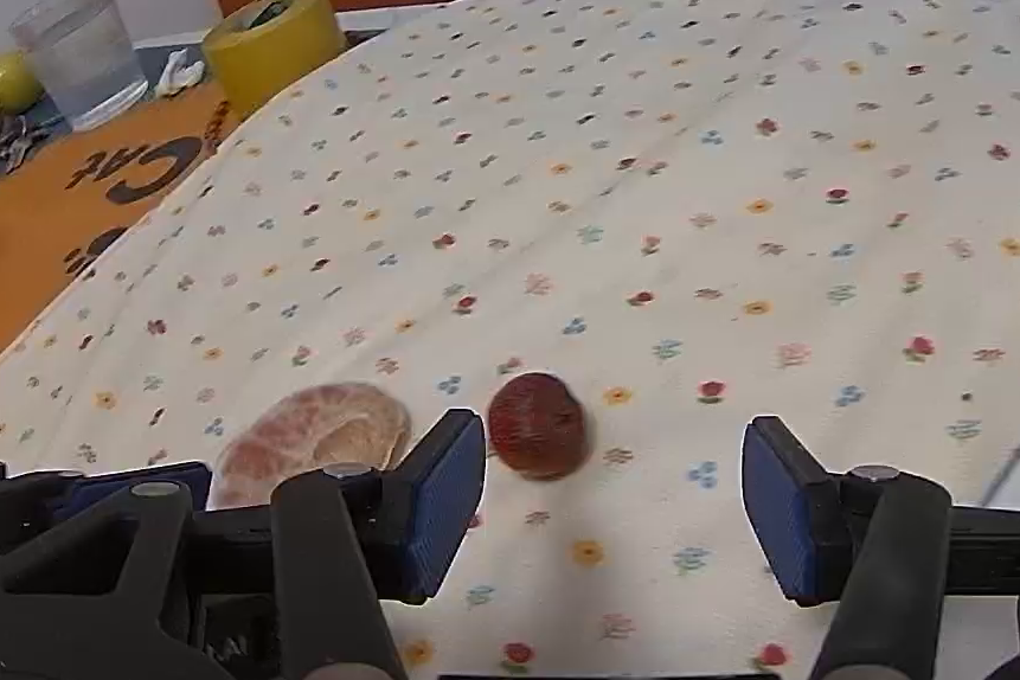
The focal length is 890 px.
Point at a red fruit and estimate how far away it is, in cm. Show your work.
Location: (534, 419)
Opposite edges: (537, 373), (537, 479)
Apparent span = 479 - 373 = 106 px
Real span ≈ 2.7 cm
Distance from the camera = focal length · real span / apparent span = 890 · 2.7 / 106 = 22.7 cm
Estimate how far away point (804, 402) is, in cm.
21.9
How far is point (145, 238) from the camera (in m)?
0.376
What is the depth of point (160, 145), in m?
0.500
